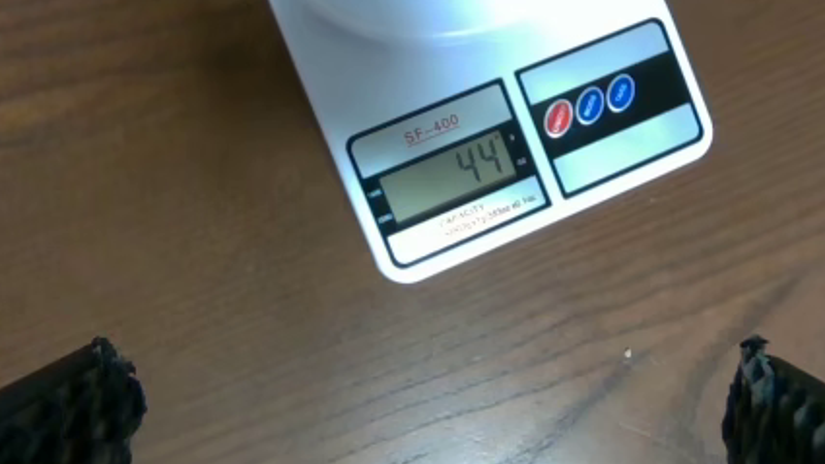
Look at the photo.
camera range to the display - 25.1 cm
the display max extent - 5.1 cm
the scale depth value - 25.4 cm
the display span across - 1.9 cm
